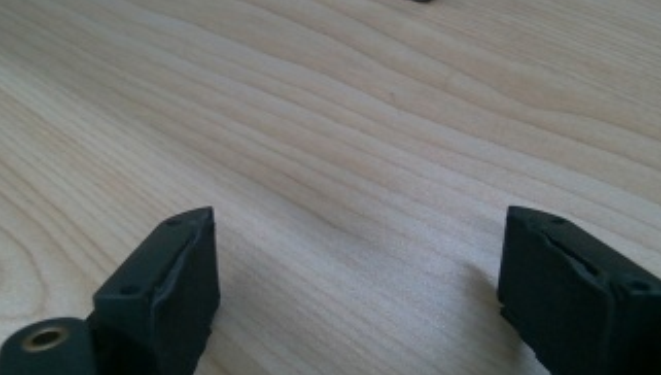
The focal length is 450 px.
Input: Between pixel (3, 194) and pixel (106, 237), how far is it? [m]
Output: Approximately 0.034m
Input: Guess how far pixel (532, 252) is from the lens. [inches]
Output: Approximately 3.2in
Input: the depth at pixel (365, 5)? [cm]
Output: Approximately 16.4cm
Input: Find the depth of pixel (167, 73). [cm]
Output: Approximately 14.5cm
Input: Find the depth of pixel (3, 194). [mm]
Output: Approximately 119mm
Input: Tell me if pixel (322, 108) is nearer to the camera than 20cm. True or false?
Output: True
